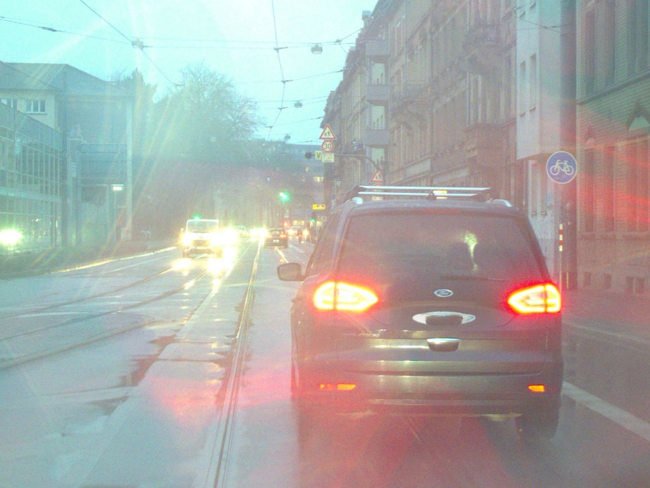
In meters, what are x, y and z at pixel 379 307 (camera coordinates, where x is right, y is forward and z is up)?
(0.34, 9.65, -0.39)

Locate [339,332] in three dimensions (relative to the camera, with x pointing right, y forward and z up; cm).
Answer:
(9, 967, -55)

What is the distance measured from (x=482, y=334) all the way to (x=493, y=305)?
0.19 metres

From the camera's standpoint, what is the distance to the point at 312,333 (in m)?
9.59

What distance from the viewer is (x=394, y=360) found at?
376 inches

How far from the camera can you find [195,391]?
957cm

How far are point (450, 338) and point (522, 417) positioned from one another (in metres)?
0.66

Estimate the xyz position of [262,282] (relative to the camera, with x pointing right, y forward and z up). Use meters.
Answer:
(-0.39, 9.65, -0.24)

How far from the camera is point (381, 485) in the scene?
954 centimetres

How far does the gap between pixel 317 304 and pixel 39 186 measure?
69.0 metres

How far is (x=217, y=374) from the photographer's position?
9529 millimetres

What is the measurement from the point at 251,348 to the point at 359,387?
28.3 inches

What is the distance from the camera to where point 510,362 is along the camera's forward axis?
9.60m

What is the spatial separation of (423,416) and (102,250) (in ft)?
182

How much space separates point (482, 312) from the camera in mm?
9596

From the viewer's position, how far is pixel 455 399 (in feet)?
31.3

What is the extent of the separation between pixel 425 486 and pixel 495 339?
101cm

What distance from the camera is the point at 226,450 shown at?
9.41 metres
